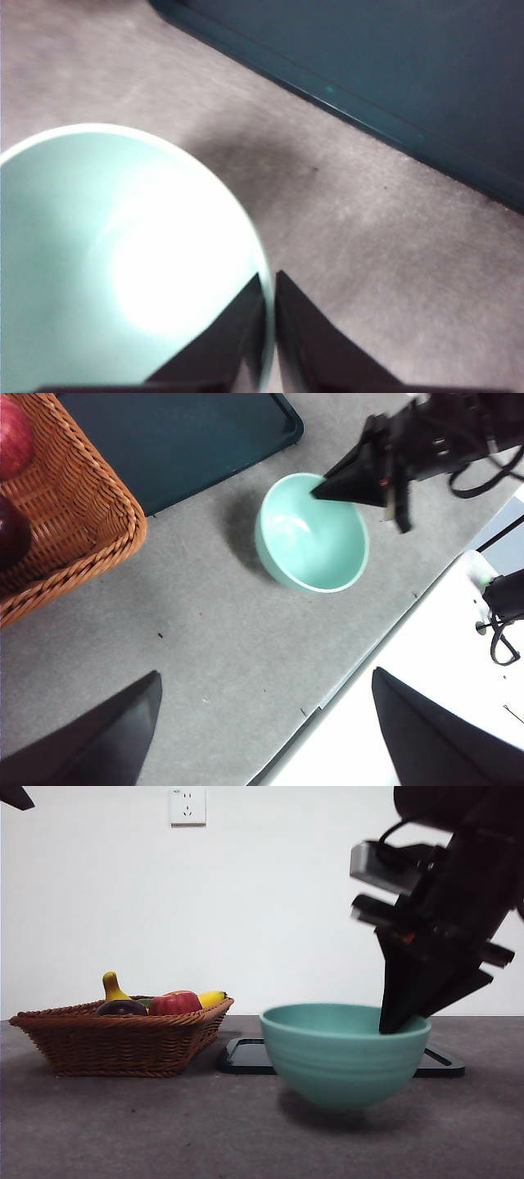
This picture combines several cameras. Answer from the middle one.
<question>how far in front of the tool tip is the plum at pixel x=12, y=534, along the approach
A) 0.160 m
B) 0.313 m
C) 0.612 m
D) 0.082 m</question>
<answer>A</answer>
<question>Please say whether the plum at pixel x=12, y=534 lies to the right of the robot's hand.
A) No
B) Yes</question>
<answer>A</answer>
